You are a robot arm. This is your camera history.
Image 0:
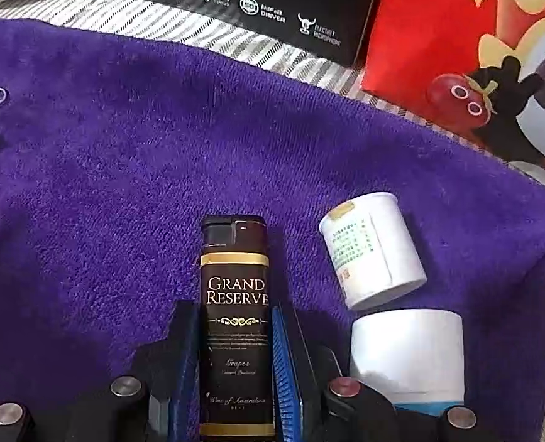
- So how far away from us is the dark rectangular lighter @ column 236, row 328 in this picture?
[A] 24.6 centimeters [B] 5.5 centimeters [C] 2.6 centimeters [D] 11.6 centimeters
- [D] 11.6 centimeters
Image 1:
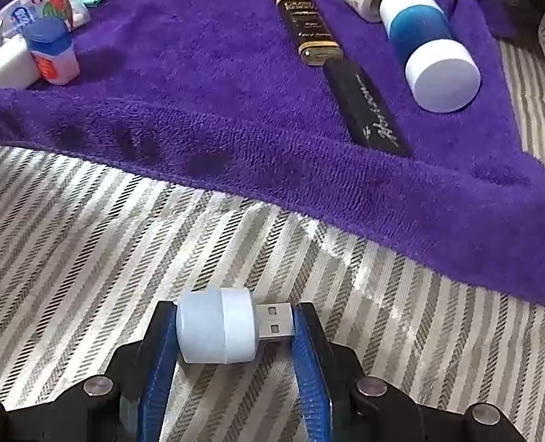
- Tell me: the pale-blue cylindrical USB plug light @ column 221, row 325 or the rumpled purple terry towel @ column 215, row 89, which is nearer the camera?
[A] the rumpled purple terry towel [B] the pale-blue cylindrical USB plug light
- [B] the pale-blue cylindrical USB plug light
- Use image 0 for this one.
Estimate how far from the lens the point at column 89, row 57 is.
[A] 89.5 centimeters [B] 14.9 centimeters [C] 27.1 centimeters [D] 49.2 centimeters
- [B] 14.9 centimeters
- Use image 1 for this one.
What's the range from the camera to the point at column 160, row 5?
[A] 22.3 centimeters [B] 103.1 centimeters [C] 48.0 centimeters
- [A] 22.3 centimeters
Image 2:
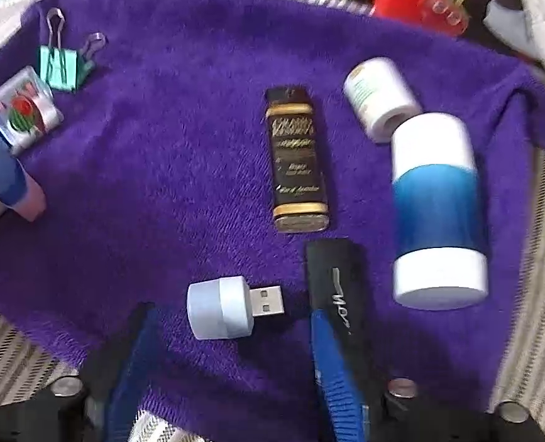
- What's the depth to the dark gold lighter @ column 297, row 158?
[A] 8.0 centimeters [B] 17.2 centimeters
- [B] 17.2 centimeters
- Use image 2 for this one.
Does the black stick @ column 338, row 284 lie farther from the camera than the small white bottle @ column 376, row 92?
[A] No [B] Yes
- [A] No
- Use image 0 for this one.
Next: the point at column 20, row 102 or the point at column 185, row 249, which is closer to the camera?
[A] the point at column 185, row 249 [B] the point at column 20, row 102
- [A] the point at column 185, row 249
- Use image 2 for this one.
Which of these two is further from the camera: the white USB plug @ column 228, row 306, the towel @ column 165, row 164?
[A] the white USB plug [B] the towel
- [B] the towel
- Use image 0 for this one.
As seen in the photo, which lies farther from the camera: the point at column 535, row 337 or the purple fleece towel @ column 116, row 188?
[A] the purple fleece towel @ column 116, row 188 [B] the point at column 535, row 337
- [A] the purple fleece towel @ column 116, row 188
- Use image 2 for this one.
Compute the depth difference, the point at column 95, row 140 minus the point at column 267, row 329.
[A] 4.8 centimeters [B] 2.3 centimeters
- [A] 4.8 centimeters
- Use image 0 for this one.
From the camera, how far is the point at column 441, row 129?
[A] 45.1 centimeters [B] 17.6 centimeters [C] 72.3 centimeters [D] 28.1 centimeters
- [B] 17.6 centimeters
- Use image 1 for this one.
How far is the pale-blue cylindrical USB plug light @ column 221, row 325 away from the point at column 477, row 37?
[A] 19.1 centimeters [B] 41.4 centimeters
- [A] 19.1 centimeters
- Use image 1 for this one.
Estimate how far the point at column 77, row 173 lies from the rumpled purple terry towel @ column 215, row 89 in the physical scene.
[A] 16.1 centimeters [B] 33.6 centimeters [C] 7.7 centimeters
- [C] 7.7 centimeters
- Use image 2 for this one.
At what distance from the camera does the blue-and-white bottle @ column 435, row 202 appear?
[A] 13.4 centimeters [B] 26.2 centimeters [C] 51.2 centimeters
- [A] 13.4 centimeters
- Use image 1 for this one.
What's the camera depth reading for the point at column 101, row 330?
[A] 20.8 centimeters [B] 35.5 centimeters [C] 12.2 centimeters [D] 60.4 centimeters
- [C] 12.2 centimeters
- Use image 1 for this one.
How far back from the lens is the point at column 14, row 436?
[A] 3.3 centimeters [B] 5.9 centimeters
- [B] 5.9 centimeters
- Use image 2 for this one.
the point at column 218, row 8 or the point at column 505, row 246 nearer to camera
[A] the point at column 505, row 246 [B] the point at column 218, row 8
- [A] the point at column 505, row 246
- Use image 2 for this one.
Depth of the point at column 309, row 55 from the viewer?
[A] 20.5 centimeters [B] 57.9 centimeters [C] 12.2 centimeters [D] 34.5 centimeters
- [A] 20.5 centimeters
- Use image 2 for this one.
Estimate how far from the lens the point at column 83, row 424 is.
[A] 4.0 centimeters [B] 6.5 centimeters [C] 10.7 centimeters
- [B] 6.5 centimeters
